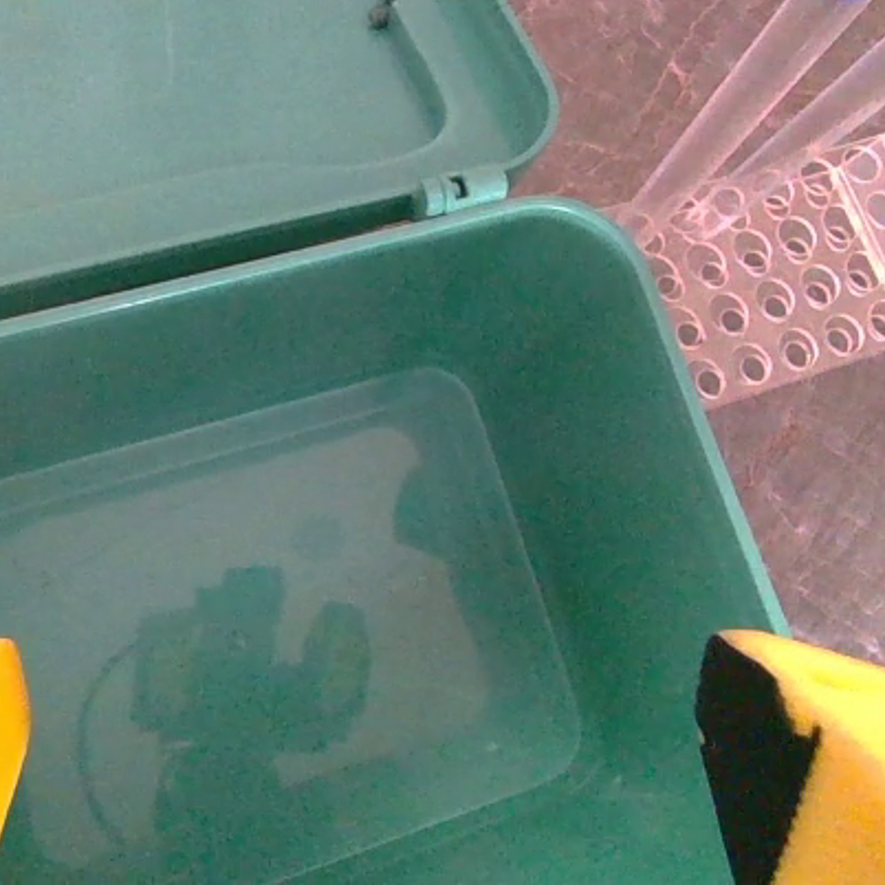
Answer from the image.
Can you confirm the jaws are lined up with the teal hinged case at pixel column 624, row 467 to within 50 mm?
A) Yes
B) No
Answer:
B
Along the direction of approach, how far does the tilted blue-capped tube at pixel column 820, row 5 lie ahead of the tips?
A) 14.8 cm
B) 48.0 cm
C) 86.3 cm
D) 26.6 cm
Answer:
A
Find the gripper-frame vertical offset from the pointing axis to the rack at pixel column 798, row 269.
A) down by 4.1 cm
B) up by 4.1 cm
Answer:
A
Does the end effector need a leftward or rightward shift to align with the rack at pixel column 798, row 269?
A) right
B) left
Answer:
A
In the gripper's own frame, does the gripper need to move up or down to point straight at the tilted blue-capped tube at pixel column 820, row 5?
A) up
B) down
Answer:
A
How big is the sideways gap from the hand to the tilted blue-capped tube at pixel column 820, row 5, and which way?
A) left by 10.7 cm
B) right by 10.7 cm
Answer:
B
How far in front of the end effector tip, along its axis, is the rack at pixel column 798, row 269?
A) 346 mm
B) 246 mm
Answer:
B
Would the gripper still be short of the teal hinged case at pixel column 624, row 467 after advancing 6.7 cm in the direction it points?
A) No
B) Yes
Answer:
B
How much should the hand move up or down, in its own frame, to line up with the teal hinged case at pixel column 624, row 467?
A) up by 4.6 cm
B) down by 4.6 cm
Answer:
B
